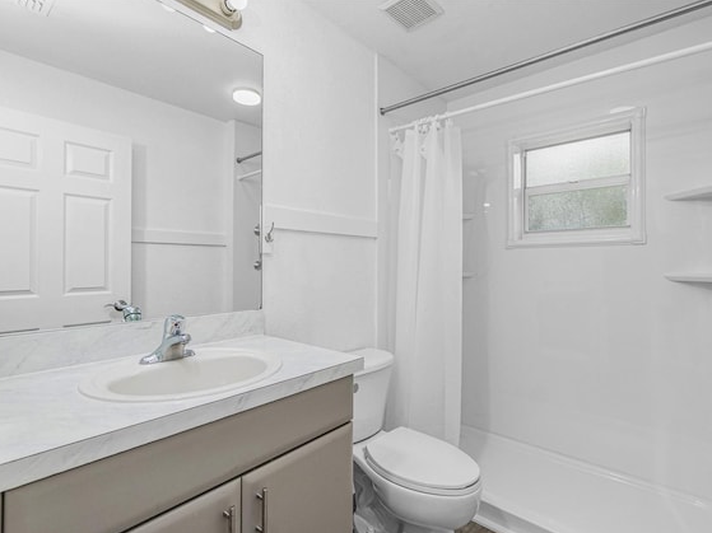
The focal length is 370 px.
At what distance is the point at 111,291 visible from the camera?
46.3 inches

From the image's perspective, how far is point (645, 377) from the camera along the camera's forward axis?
1.86 meters

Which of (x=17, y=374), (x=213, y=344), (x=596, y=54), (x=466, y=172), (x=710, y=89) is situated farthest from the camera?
(x=466, y=172)

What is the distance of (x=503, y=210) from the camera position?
2.36 m

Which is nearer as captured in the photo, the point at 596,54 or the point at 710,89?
the point at 710,89

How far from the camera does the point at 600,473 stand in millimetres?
1948

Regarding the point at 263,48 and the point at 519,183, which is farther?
the point at 519,183

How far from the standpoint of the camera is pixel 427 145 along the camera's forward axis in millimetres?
1933

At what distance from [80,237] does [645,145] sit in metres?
2.48

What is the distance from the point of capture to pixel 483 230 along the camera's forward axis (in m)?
2.45

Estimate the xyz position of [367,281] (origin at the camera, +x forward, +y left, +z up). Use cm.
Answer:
(204, -7, -8)

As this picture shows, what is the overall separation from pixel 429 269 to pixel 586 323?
39.3 inches

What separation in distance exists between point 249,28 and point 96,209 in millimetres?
918

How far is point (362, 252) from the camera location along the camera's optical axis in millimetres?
2005

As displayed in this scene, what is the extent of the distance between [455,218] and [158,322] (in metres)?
1.38

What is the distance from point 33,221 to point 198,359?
22.2 inches

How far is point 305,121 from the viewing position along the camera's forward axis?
170 cm

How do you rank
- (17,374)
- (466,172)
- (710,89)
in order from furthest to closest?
(466,172)
(710,89)
(17,374)

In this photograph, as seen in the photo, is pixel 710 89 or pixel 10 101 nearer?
pixel 10 101

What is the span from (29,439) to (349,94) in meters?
1.80

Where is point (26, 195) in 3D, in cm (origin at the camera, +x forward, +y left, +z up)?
(102, 86, 19)

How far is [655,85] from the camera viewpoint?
1820mm

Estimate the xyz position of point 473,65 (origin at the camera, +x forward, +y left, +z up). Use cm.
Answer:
(217, -70, 119)
